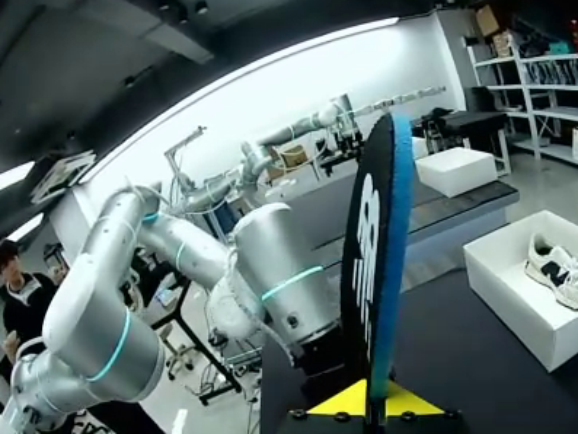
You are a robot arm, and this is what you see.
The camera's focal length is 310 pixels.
> So how far away from us is point <415, 125> in this picture? In m, please. No need to be exact. Tell me briefly.
About 3.9 m from the camera.
> In this image, which is closer: point <341, 35> or point <505, 169>? Tell me briefly.
Closer: point <505, 169>
> Work out whether point <481, 155> or point <302, 77> is the more distant one. Tell me briefly.
Probably point <302, 77>.
> How far into the scene is point <318, 208>, counting from the camera? In m, please. No need to be exact. Tell me briefly.
Maybe 2.0 m.
> How far away from the viewer does point <546, 328> sit? In m, please. No need to be exact. Tell me briefly.
That's 0.4 m.
> Report the point-to-point distance between point <341, 35> and point <505, 169>. In m, please. No need to be exact. Tell me briefly.
3.1 m or so.
